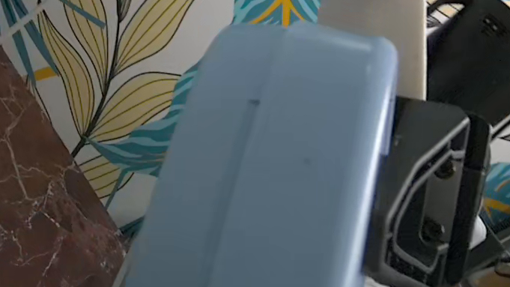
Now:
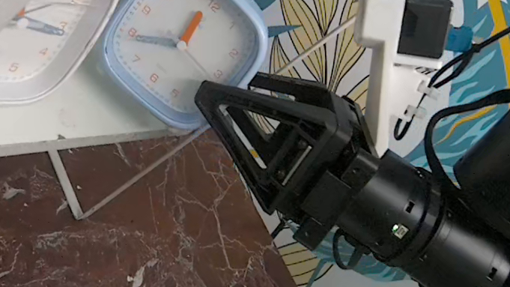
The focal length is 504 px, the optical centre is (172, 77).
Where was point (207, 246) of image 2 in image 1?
[0, 181]
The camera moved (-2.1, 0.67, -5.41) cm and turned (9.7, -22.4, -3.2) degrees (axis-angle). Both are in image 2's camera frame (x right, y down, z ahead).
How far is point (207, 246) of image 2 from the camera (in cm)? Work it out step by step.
Match in image 1: (0, 181)
Lens distortion: small, but non-square pixels can throw off triangulation
Estimated depth: about 64.9 cm
